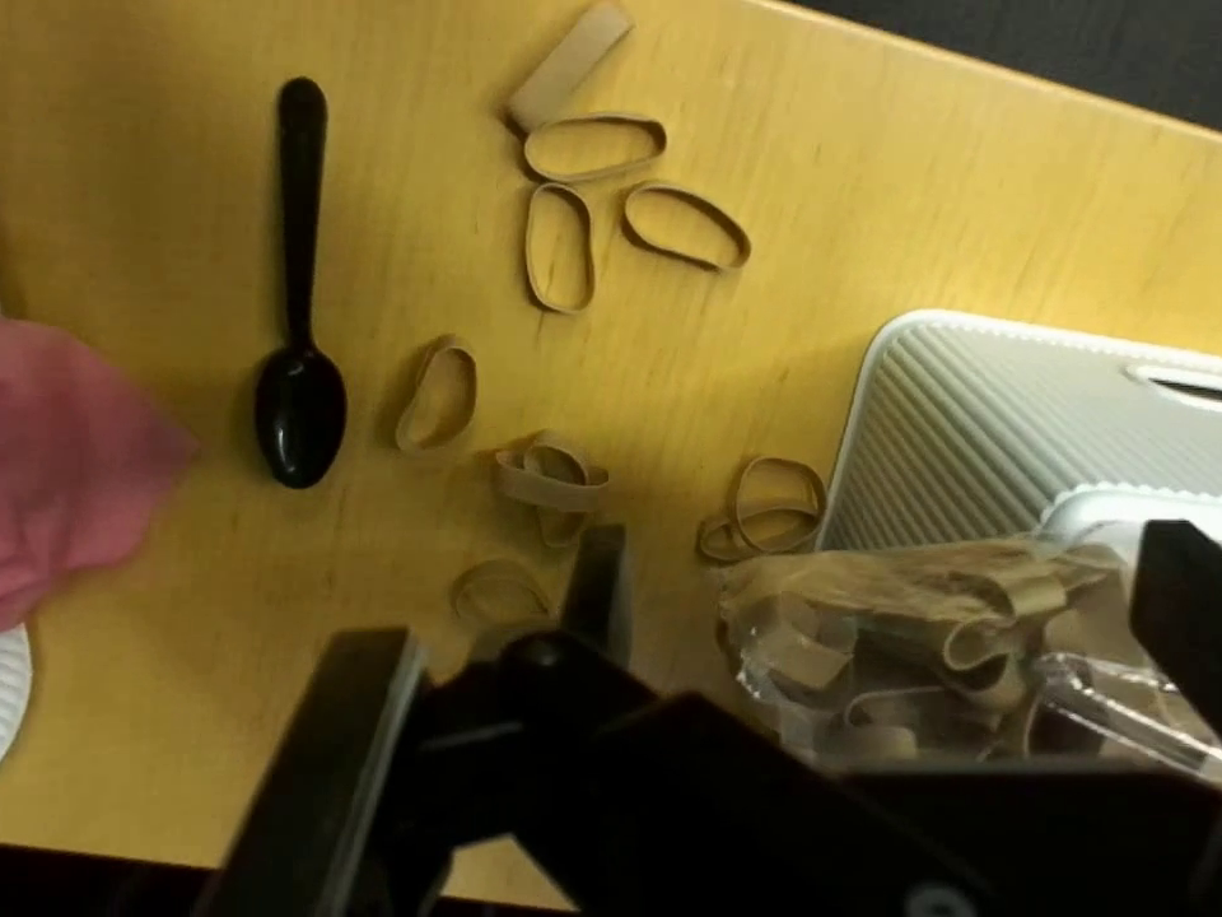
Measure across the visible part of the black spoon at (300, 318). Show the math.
Physical span ≈ 15.6 cm
Endpoints: (300, 78), (300, 488)
Span in the image = 488 − 78 = 410 px
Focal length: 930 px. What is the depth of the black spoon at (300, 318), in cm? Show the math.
Distance = focal length × physical span ÷ span in the image = 930 × 15.6 ÷ 410 = 35.4 cm
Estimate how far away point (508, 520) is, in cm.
41.3
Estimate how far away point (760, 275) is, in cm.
38.1
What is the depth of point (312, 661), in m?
0.43
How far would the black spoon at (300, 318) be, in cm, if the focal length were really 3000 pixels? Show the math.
Distance = focal length × physical span ÷ span in the image = 3000 × 15.6 ÷ 410 = 114.1 cm
